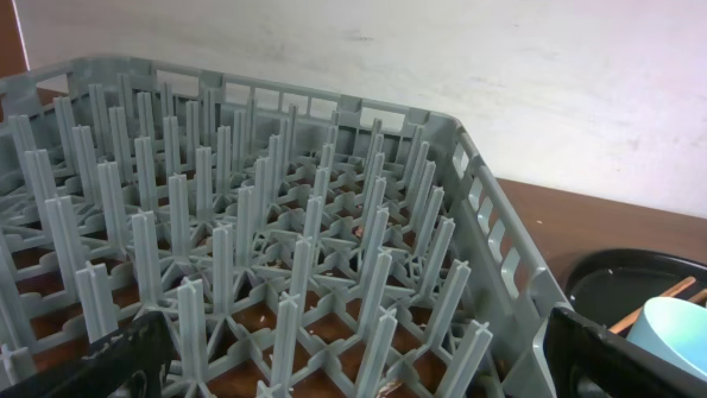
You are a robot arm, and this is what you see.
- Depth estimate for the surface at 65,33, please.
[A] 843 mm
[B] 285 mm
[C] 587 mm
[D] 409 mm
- C
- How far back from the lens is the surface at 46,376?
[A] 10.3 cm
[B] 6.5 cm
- B
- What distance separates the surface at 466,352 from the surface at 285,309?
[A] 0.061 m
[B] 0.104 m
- B
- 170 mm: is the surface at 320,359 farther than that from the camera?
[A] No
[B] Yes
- B
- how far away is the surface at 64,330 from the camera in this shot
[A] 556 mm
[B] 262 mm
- B
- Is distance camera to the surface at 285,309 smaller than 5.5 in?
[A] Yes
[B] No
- B
